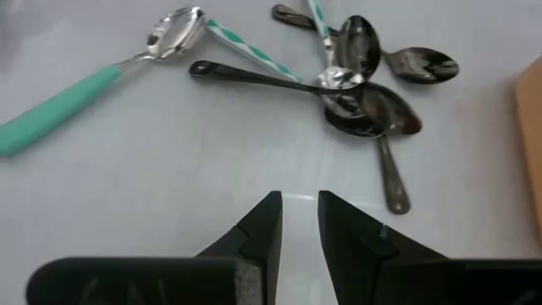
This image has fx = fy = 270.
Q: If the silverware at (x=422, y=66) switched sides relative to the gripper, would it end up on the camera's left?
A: yes
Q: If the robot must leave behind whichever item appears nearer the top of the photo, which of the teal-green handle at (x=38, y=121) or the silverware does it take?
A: the teal-green handle
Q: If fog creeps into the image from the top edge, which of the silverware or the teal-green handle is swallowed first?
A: the silverware
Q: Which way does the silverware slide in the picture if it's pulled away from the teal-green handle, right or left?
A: right
